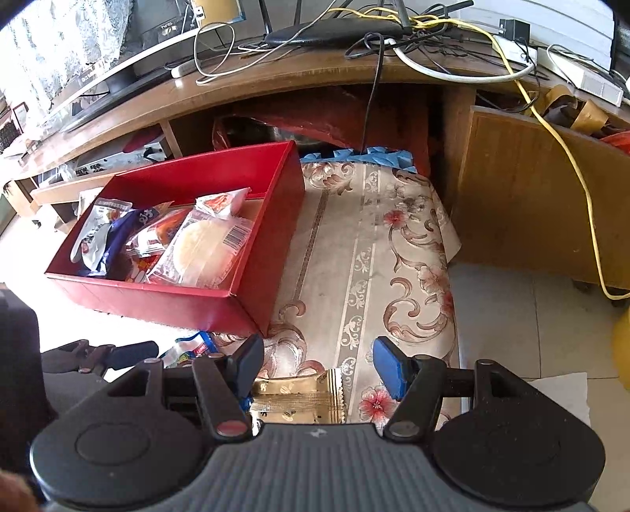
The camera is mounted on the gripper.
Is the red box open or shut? The red box is open at the top, with packets visible inside.
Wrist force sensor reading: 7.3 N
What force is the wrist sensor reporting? 7.3 N
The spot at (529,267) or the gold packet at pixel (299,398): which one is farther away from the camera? The spot at (529,267).
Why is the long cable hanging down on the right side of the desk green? The cable hanging down on the right side is yellow, not green.
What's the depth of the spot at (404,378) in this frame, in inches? 3.5 inches.
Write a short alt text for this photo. A robot gripper reaches toward a gold packet beside a red box of snacks on a floral-patterned surface, with a cluttered wooden desk behind.
